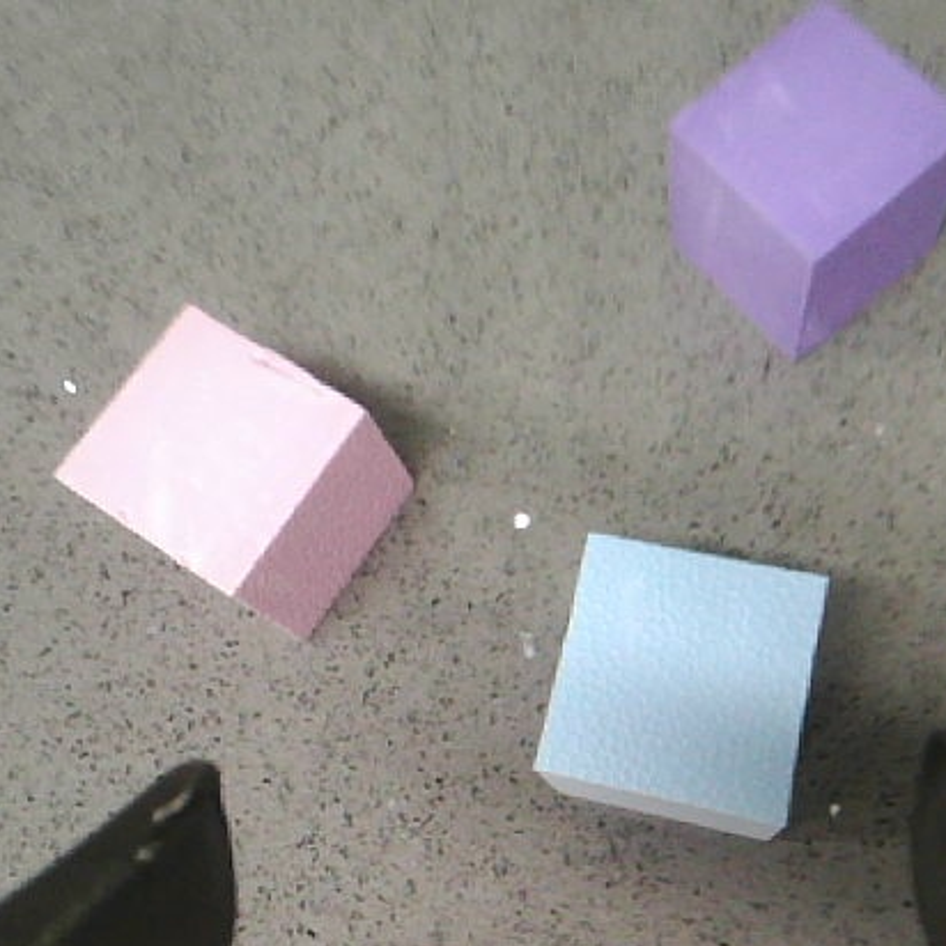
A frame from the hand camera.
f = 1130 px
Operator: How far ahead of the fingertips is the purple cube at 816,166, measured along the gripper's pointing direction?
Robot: 22.4 centimeters ahead.
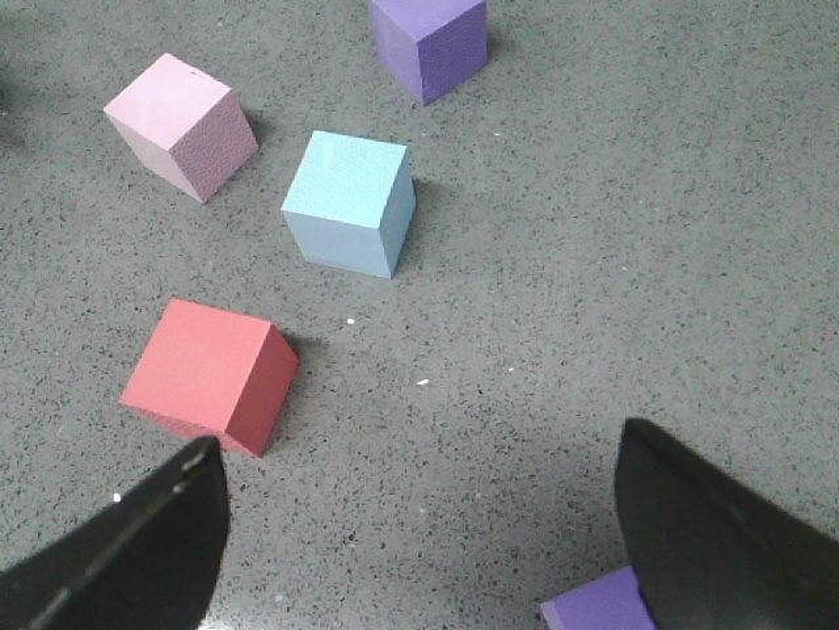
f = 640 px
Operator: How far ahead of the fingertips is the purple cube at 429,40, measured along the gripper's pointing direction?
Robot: 36.5 centimeters ahead.
